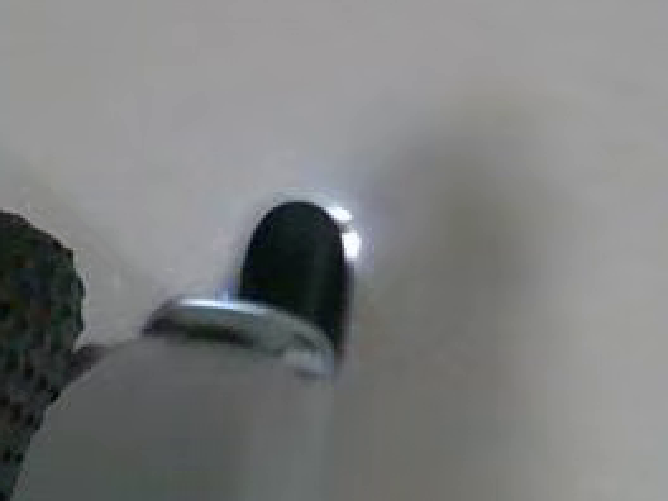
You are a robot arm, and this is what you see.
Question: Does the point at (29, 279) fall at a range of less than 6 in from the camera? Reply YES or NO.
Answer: YES

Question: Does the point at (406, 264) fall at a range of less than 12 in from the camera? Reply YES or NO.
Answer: NO

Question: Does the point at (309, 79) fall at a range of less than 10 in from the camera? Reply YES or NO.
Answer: NO

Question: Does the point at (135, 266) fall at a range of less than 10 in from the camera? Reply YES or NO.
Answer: NO

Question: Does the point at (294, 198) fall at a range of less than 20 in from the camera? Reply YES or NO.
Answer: NO

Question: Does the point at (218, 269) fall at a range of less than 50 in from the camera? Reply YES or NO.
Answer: YES

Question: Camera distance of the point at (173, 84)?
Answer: I'd estimate 24.2 in.

